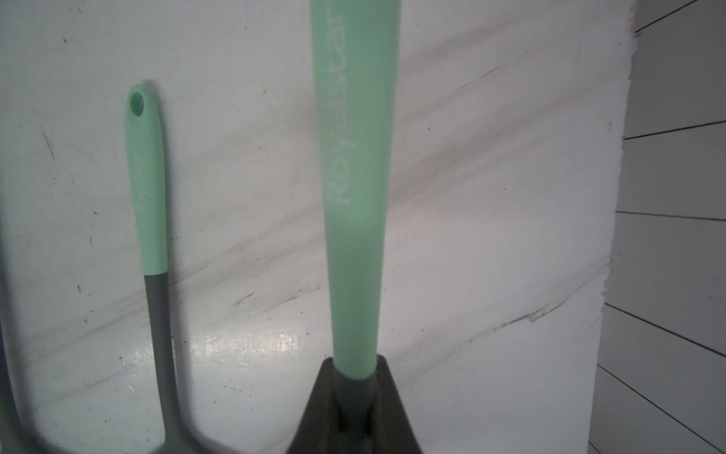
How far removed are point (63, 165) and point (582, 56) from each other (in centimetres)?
34.3

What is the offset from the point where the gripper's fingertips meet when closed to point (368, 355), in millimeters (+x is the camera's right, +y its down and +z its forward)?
(4, -19, -27)

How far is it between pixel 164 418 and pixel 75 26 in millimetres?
234

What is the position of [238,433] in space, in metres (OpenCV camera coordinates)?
(-0.084, 0.142, 0.186)

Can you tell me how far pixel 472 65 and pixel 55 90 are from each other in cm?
25.9

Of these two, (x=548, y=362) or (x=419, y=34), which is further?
(x=548, y=362)

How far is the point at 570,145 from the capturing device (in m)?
0.178

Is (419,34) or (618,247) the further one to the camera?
(618,247)

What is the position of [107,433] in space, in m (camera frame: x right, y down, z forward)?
(-0.175, 0.137, 0.180)

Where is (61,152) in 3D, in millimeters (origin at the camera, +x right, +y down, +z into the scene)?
(-180, -43, 156)

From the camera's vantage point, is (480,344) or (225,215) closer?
(225,215)

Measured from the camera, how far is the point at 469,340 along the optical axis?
0.190 m

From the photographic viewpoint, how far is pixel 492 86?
16.8 centimetres

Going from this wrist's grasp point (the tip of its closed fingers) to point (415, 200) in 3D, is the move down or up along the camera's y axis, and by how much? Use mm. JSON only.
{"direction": "up", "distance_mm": 68}

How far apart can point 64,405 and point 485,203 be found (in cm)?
32.2

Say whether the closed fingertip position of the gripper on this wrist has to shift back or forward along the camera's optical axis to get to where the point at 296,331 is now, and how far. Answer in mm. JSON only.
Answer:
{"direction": "forward", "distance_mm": 85}

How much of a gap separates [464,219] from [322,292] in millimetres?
110

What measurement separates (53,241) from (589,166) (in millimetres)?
365

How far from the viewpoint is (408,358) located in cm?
18.8

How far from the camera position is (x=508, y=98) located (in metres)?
0.170

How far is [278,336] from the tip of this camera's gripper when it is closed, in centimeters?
10.2

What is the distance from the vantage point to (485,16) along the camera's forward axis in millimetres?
163

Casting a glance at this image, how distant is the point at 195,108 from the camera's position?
0.519 feet

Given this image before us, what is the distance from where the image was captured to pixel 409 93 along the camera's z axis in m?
0.165

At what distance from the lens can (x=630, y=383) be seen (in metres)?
0.193
